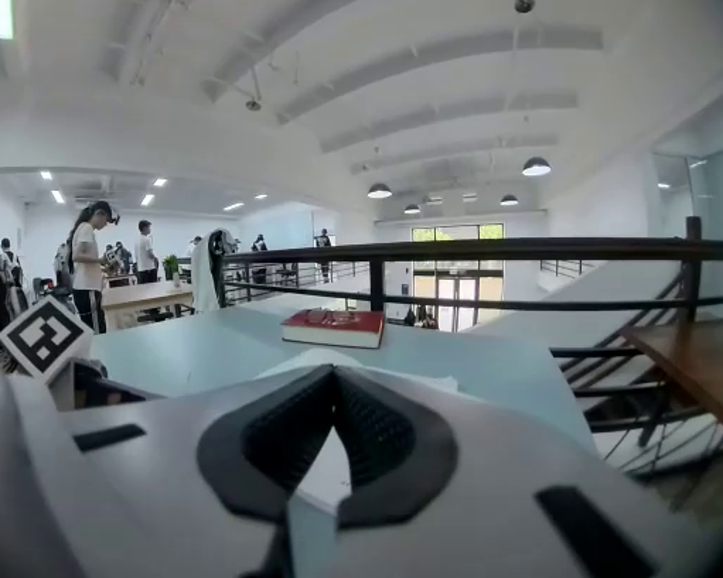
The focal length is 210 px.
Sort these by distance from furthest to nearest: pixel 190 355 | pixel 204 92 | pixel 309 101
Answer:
pixel 309 101, pixel 204 92, pixel 190 355

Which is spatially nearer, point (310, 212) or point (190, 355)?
point (190, 355)

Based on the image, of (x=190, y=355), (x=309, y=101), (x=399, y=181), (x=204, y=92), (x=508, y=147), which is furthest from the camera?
(x=399, y=181)

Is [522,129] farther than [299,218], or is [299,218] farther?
[299,218]

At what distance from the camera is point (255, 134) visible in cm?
326.8

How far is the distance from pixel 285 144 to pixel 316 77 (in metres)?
1.79

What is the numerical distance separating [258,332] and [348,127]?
201.76 inches

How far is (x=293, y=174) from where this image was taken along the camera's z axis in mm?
4261

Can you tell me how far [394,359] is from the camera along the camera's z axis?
50.0cm

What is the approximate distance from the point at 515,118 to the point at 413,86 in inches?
91.18

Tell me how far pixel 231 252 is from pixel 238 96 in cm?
330.1

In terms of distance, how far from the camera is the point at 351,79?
2.60 metres

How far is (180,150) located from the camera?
220.6 cm

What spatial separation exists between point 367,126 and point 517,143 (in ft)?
11.93

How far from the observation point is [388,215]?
267.36 inches

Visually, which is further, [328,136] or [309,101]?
[328,136]

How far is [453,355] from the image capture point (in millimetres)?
496

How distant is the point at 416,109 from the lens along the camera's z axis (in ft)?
11.40

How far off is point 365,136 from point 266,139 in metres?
2.25

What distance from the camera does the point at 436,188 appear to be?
19.855 ft

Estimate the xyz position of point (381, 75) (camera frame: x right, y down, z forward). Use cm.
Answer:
(40.0, -334.7, 243.6)

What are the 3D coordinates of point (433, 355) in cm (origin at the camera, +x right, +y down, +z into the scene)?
(17.4, 16.2, 50.7)

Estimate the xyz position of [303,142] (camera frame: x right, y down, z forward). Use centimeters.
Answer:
(-134.2, -349.0, 426.0)
